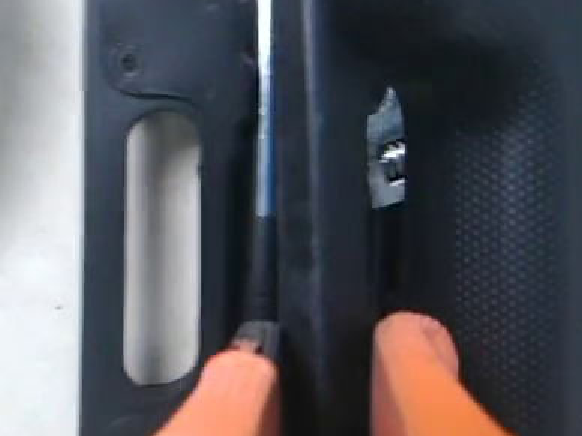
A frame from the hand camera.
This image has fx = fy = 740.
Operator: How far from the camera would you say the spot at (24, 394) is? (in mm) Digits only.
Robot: 263
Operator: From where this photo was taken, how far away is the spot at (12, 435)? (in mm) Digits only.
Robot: 264
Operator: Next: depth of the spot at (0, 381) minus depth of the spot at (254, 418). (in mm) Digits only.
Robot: 174
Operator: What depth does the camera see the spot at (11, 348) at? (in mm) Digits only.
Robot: 261
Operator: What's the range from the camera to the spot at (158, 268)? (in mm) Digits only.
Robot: 263
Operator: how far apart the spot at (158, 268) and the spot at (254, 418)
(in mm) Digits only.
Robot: 180
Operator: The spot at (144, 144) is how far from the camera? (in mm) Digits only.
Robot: 253
